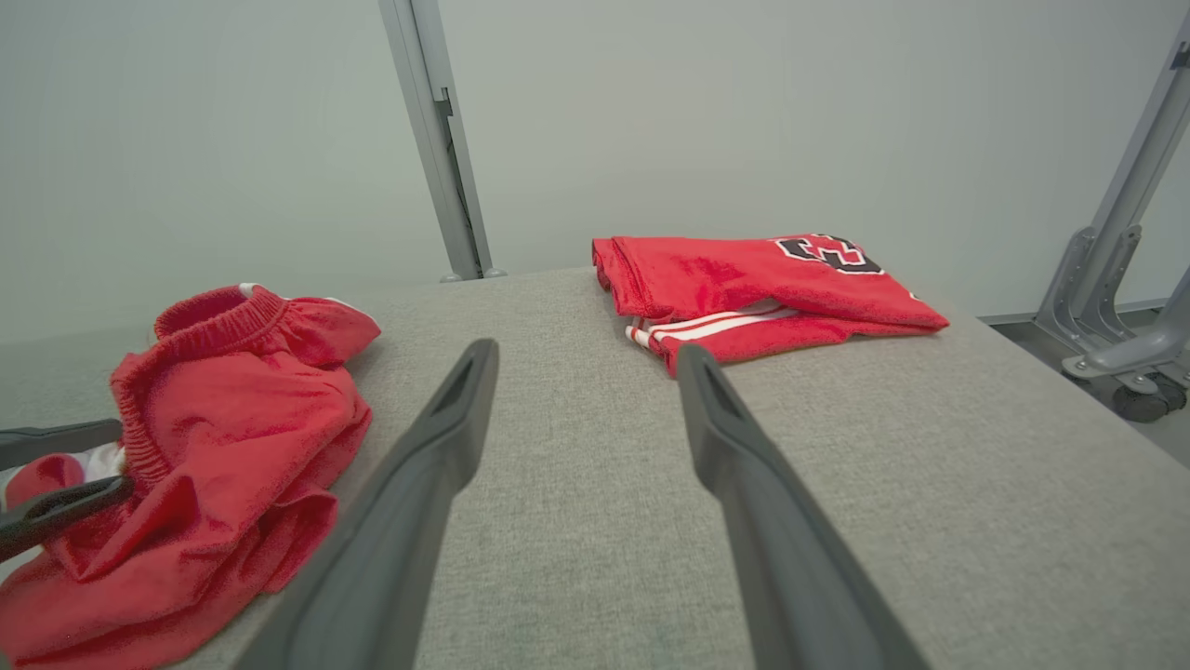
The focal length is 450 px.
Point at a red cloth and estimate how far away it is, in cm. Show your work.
Position in the image: (754, 299)
Opposite edges: (615, 306), (921, 302)
Size in pixels = √((921 − 615)² + (306 − 302)²) = 306 px
True size ≈ 20.4 cm
Distance from the camera = focal length × true size ÷ size in pixels = 450 × 20.4 ÷ 306 = 30.0 cm
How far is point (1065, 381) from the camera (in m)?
0.249
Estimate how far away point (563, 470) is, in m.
0.213
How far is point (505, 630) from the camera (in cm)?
15.8
